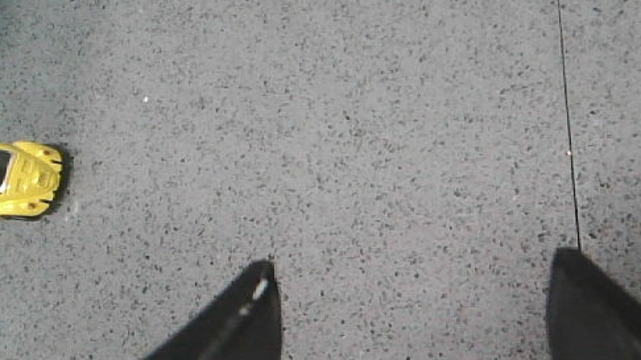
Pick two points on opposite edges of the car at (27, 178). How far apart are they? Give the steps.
True span ≈ 4.6 cm
Edge pixels: (27, 141), (27, 216)
Apparent span = 216 - 141 = 75 px
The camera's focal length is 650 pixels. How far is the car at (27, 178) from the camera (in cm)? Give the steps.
Distance = focal length · true span / apparent span = 650 · 4.6 / 75 = 39.9 cm
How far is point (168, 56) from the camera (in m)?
0.420
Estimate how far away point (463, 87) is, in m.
0.348
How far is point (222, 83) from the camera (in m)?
0.398
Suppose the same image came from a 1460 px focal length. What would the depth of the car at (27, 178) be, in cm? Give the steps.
Distance = focal length · true span / apparent span = 1460 · 4.6 / 75 = 89.5 cm
